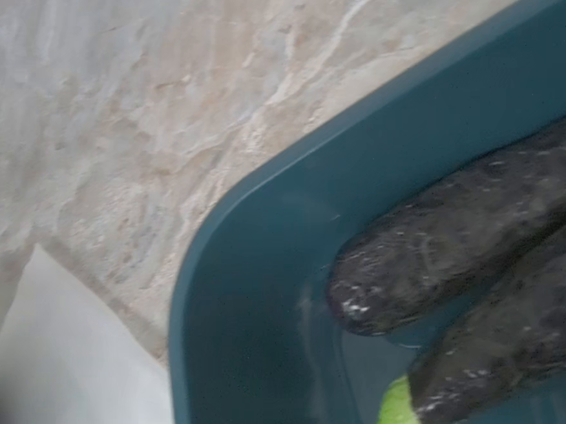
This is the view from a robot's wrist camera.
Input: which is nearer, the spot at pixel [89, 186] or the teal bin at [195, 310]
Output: the teal bin at [195, 310]
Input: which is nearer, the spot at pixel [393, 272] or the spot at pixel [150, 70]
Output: the spot at pixel [393, 272]
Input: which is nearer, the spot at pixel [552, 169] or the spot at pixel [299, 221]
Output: the spot at pixel [552, 169]
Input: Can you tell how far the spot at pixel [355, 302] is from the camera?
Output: 16.4 cm
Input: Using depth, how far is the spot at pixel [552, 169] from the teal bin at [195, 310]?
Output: 13.7 cm
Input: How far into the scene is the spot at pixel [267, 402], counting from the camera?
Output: 17.4 cm
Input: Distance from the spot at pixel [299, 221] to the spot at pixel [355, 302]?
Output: 4.0 cm
